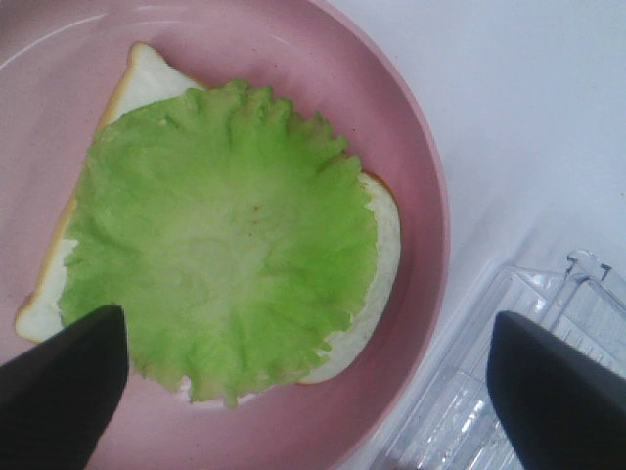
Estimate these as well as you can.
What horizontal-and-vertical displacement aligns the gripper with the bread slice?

left 5.4 centimeters, then up 5.6 centimeters

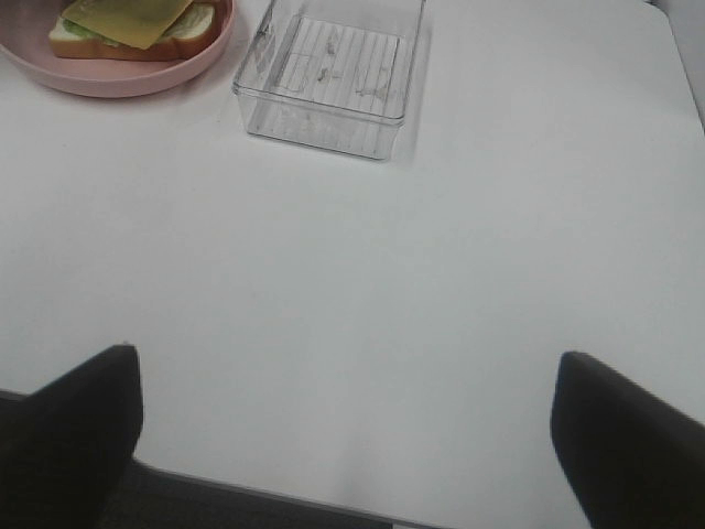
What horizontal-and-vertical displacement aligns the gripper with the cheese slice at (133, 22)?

left 17.4 centimeters, then up 8.0 centimeters

